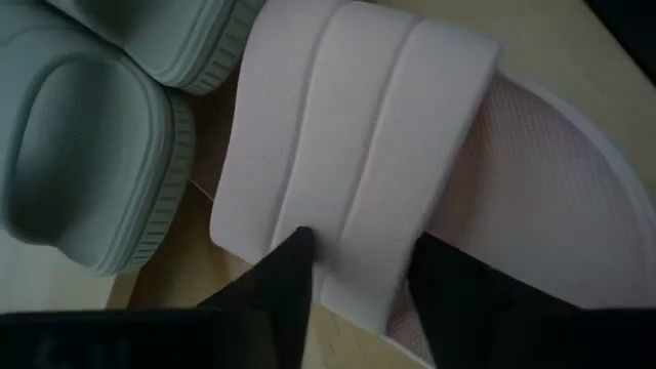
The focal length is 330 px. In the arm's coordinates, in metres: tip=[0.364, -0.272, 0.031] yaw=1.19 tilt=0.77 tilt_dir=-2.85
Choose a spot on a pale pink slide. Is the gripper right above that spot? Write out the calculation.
Pale pink slide: pixel (395, 142)
Spot straight below the gripper: (360, 245)
Gap right in the picture ~ 0.021 m
Gap up in the picture ~ 0.025 m
Picture right, in the arm's axes = (cos(yaw), sin(yaw)) = (cos(1.19), sin(1.19)) = (0.372, 0.928)
Picture up, in the arm's axes = (-sin(yaw), cos(yaw)) = (-0.928, 0.372)
Move = gap right * picture right + gap up * picture up = 0.021 * (0.372, 0.928) + 0.025 * (-0.928, 0.372) = (-0.015, 0.029) m
Target = tip + move = (0.364, -0.272) + (-0.015, 0.029) = (0.349, -0.243) m
Distance to move = sqrt((-0.015)**2 + 0.029**2) = 0.033 m
Lined up (within 0.02 m)? 0.033 >= 0.02, so no
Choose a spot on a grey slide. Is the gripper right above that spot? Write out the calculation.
Grey slide: pixel (96, 134)
Spot straight below the gripper: (360, 245)
Gap right in the picture ~ -0.079 m
Gap up in the picture ~ 0.038 m
Picture right, in the arm's axes = (cos(yaw), sin(yaw)) = (cos(1.19), sin(1.19)) = (0.372, 0.928)
Picture up, in the arm's axes = (-sin(yaw), cos(yaw)) = (-0.928, 0.372)
Move = gap right * picture right + gap up * picture up = -0.079 * (0.372, 0.928) + 0.038 * (-0.928, 0.372) = (-0.065, -0.059) m
Target = tip + move = (0.364, -0.272) + (-0.065, -0.059) = (0.299, -0.331) m
Distance to move = sqrt((-0.065)**2 + (-0.059)**2) = 0.088 m
Lined up (within 0.02 m)? 0.088 >= 0.02, so no
